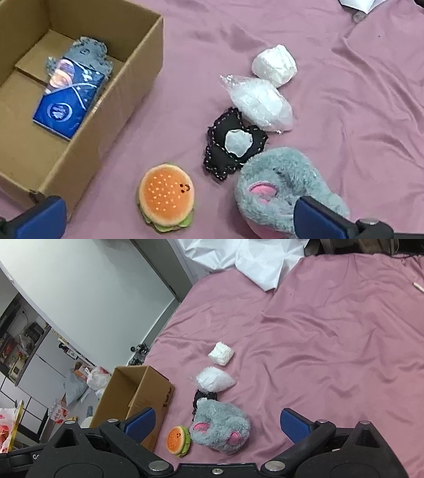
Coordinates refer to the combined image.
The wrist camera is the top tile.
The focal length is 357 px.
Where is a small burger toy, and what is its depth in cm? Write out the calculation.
Position in the image: (167, 199)
Endpoints: (158, 165), (174, 231)
Size in pixels = sqrt((174 - 158)^2 + (231 - 165)^2) = 68 px
Actual size ≈ 6.1 cm
Distance = focal length * actual size / size in pixels = 357 * 6.1 / 68 = 32.0 cm
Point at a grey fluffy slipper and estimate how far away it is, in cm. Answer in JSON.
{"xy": [280, 182], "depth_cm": 28.7}
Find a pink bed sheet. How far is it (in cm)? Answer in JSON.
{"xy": [351, 81], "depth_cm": 42.4}
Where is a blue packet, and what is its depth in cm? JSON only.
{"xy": [67, 105], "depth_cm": 33.0}
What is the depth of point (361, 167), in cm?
35.2
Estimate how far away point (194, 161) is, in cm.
34.9
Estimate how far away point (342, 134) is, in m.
0.375
